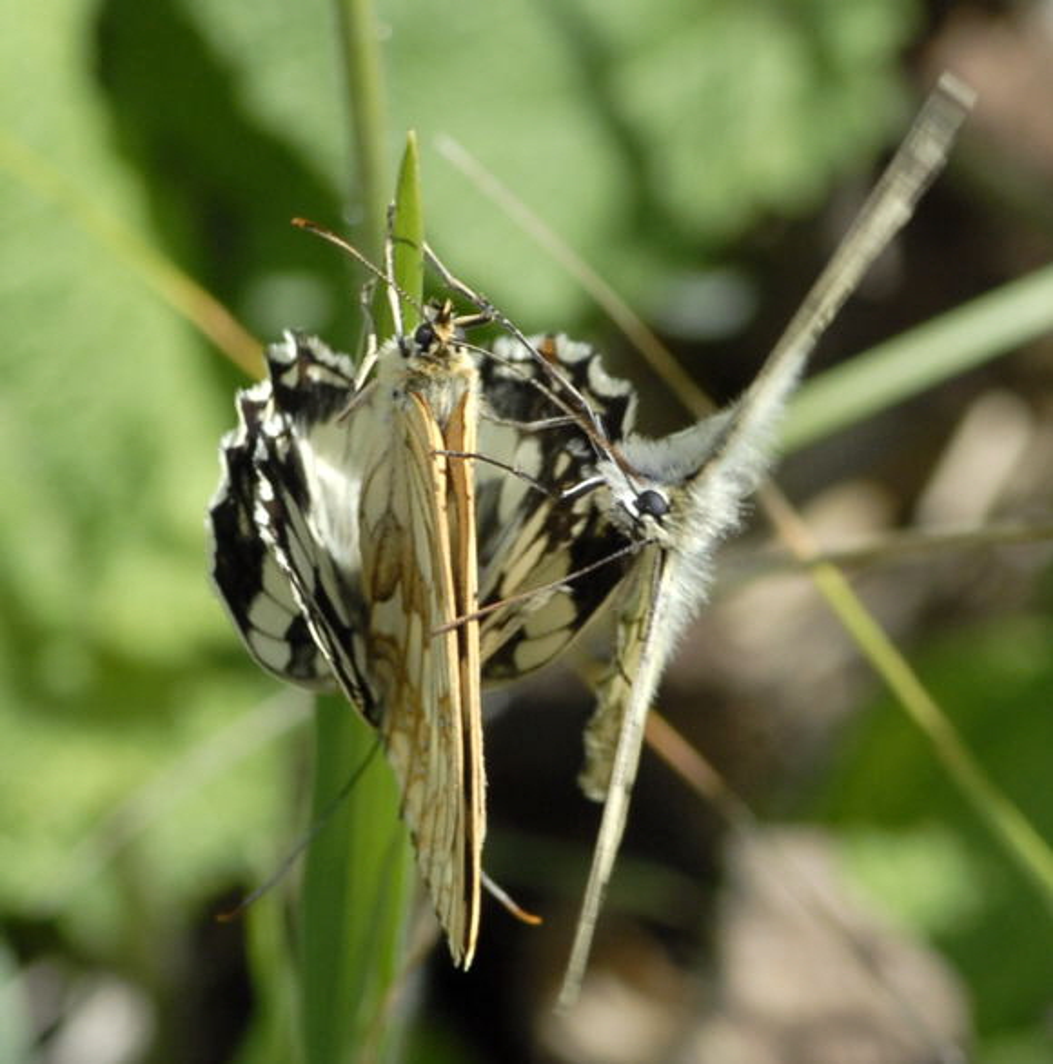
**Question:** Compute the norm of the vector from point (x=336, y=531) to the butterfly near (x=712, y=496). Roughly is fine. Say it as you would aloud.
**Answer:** Twenty millimetres.

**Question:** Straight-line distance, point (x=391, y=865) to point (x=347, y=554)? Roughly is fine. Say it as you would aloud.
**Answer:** Sixteen millimetres.

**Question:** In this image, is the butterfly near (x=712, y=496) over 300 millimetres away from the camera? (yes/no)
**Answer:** No.

